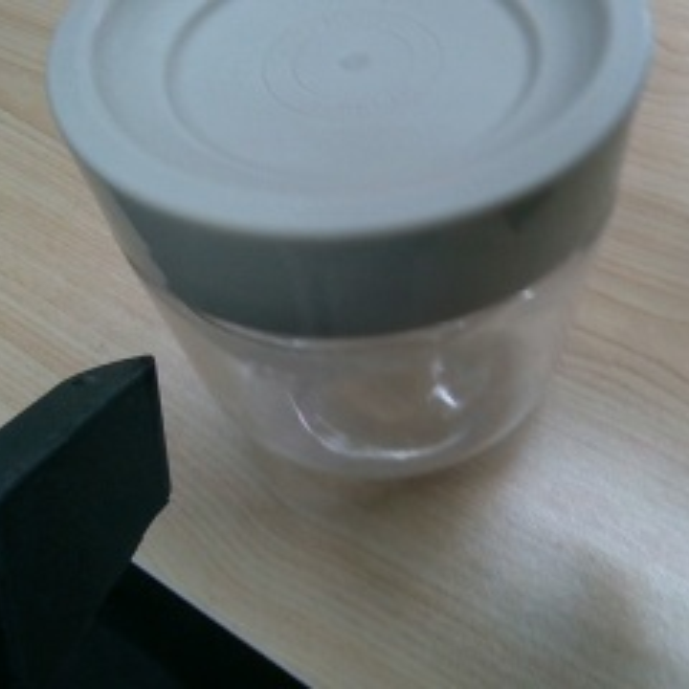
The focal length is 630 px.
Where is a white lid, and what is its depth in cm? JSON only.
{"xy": [322, 124], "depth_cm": 8.1}
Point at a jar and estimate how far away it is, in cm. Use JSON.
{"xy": [348, 153], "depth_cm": 7.8}
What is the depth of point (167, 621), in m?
0.126
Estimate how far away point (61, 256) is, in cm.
17.6
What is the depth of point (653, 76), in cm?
20.9
